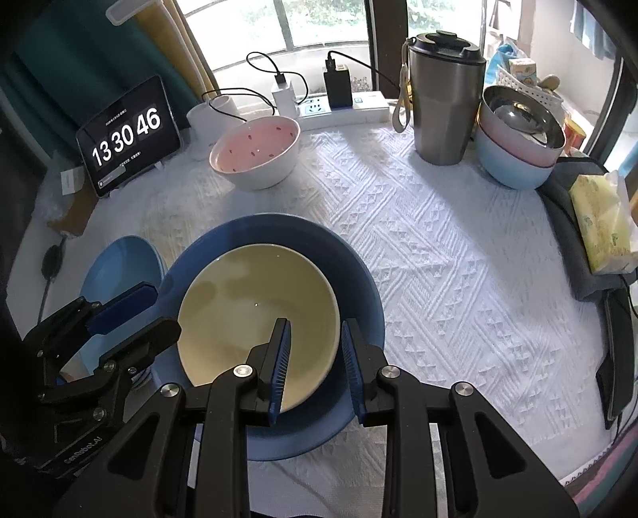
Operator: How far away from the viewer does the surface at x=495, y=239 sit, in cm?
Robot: It's roughly 21.4 cm from the lens.
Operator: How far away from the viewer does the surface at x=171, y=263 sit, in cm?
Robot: It's roughly 27.6 cm from the lens.
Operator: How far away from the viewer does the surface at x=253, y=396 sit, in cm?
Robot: It's roughly 6.8 cm from the lens.
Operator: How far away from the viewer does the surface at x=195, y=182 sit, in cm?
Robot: It's roughly 34.1 cm from the lens.
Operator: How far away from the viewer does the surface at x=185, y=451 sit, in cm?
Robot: It's roughly 5.0 cm from the lens.
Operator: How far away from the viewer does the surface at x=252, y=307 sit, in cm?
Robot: It's roughly 16.8 cm from the lens.
